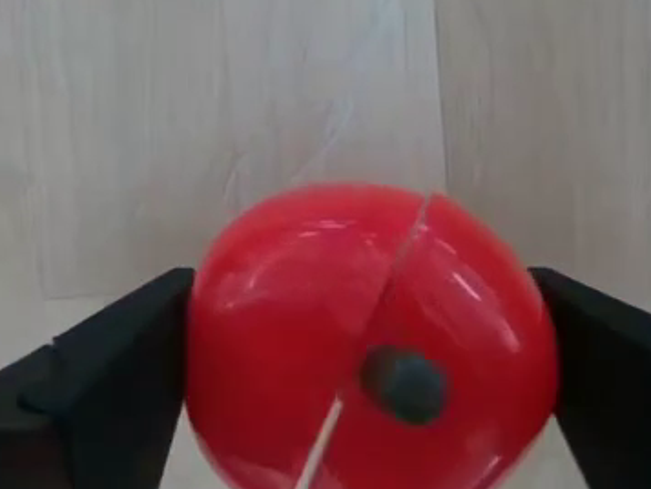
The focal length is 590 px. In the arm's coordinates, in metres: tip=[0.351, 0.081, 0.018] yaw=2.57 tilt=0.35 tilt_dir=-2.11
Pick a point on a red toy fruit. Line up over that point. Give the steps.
Red toy fruit: at (367, 303)
Going straight down, the gripper lands at: (367, 301)
Error right in the image: about -0.003 m
Error up in the image: about 0.004 m
Image right, in the arm's axes = (cos(yaw), sin(yaw)) = (cos(2.57), sin(2.57)) = (-0.841, 0.541)
Image up, in the arm's axes = (-sin(yaw), cos(yaw)) = (-0.541, -0.841)
Move = error right * image right + error up * image up = -0.003 * (-0.841, 0.541) + 0.004 * (-0.541, -0.841) = (0.000, -0.005) m
Target = tip + move = (0.351, 0.081) + (0.000, -0.005) = (0.351, 0.076) m
Length of the move = sqrt(0.000^2 + (-0.005)^2) = 0.005 m
Lined up already (within 0.02 m)? 0.005 < 0.02, so yes
